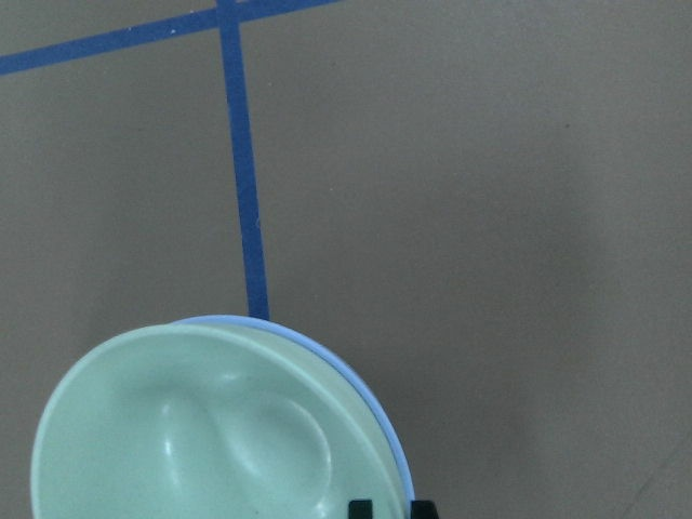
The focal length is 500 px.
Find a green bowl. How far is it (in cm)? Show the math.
Position in the image: (208, 418)
Edge pixels: (41, 418), (385, 418)
Size in the image = 385 - 41 = 344 px
Actual size ≈ 12.8 cm
Depth = focal length × actual size / size in the image = 500 × 12.8 / 344 = 18.6 cm
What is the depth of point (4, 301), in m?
0.26
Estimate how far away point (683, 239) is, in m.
0.21
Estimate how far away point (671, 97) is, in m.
0.21
